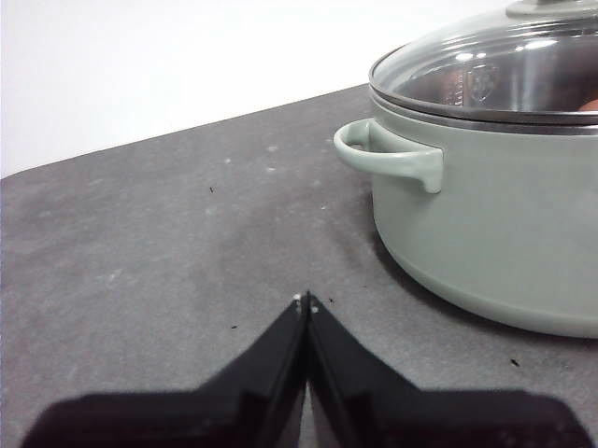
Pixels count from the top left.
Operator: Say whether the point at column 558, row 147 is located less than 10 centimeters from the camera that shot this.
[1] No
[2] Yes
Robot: 1
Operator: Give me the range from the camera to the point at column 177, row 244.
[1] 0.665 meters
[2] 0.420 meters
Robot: 2
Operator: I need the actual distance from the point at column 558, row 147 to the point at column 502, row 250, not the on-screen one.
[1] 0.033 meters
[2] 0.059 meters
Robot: 2
